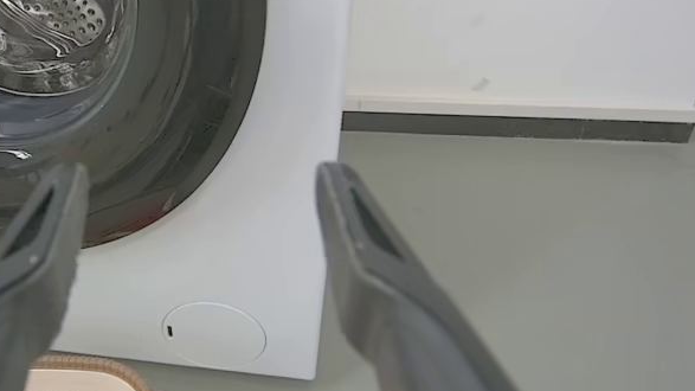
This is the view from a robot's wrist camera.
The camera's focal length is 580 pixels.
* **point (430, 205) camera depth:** 101 centimeters
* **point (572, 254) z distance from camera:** 95 centimeters
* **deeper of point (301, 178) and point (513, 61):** Point (513, 61)
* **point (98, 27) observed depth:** 47 centimeters
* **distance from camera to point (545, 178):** 110 centimeters
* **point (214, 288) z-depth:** 59 centimeters
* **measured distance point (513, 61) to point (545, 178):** 21 centimeters
